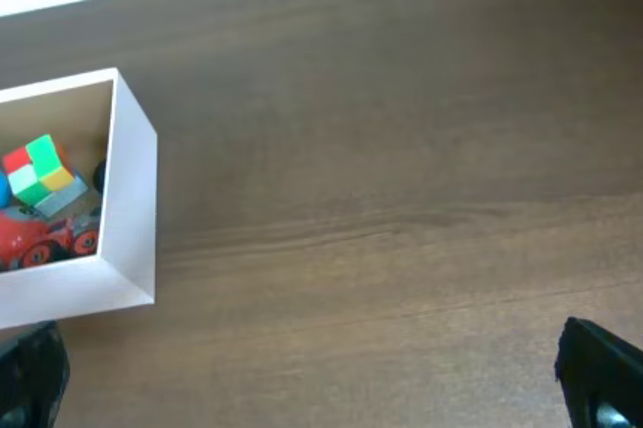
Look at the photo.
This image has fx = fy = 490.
Q: Which way is the toy car at (24, 242) from the fingertips, left or right, and how far? Report lengths in m. No need to be exact. Use signs: + is right.
A: -0.24
Q: Estimate how far from the lens the toy car at (24, 242) is. Report lengths in m. No need to be exact.
A: 0.41
